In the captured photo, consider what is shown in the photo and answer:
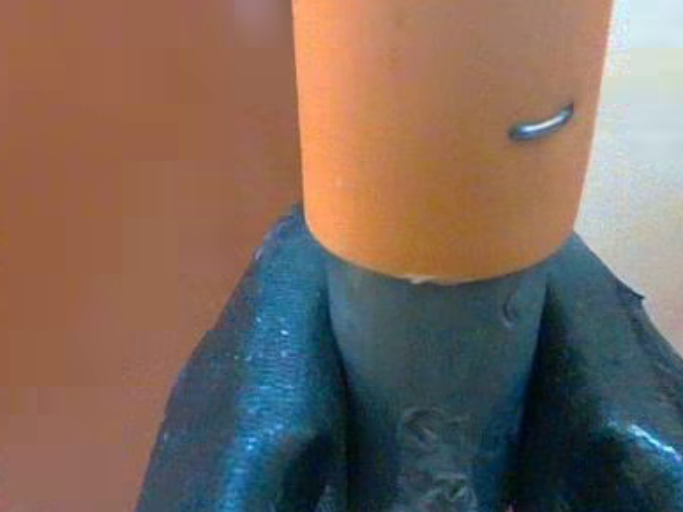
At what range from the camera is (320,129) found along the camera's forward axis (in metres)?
0.059

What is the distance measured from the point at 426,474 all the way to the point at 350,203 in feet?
0.098

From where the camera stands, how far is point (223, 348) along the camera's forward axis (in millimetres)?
68

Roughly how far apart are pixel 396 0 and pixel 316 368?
33mm

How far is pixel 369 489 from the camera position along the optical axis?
7.7 cm

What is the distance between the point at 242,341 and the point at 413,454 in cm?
2.0

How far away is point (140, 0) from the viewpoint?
1.433 feet

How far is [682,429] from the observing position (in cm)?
6.2

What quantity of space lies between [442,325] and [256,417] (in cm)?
1.7

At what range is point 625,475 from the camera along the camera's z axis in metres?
0.061

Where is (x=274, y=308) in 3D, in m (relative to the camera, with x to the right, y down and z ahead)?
(-0.006, 0.005, 0.070)

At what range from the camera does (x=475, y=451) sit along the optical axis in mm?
72

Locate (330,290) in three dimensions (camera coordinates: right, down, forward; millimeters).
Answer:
(-1, 3, 69)

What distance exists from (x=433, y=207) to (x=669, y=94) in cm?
58.0

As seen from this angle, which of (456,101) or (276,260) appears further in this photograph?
(276,260)

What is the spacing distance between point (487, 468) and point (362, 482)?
0.013 m

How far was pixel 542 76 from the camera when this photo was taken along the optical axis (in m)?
0.054

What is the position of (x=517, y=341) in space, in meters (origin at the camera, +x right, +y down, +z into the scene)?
(0.016, 0.008, 0.066)

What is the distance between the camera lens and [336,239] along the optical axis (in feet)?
0.205
